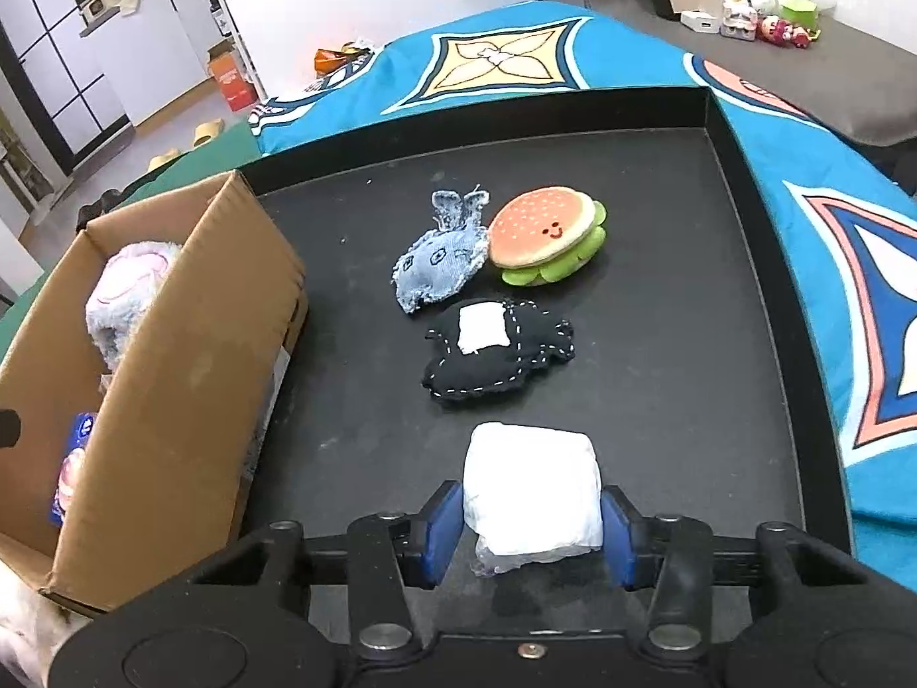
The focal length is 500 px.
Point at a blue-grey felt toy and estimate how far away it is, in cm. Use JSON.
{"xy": [449, 253], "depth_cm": 23.0}
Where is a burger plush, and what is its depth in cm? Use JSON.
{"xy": [545, 235], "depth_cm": 22.2}
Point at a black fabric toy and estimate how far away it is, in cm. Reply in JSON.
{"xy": [486, 342], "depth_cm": 20.8}
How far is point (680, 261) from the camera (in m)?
0.240
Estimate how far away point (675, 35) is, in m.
0.484
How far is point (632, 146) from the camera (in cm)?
29.5
